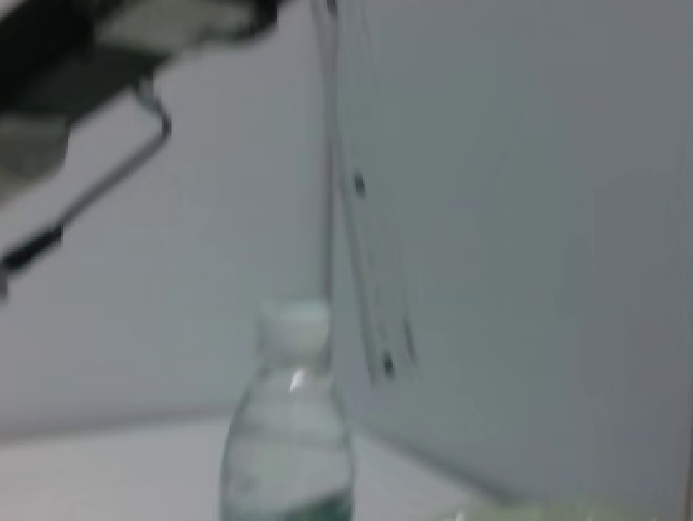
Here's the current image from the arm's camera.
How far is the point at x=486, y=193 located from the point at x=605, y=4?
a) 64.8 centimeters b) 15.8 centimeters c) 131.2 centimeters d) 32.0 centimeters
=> b)
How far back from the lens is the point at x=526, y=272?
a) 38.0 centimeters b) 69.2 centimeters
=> b)
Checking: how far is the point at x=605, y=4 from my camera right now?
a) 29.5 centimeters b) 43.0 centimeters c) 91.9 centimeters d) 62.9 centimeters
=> d)
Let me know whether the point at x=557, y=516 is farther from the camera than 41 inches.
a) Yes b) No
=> b)
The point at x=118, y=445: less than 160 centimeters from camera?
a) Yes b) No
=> a)
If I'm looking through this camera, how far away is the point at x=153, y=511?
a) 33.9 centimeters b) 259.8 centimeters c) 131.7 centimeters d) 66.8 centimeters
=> d)
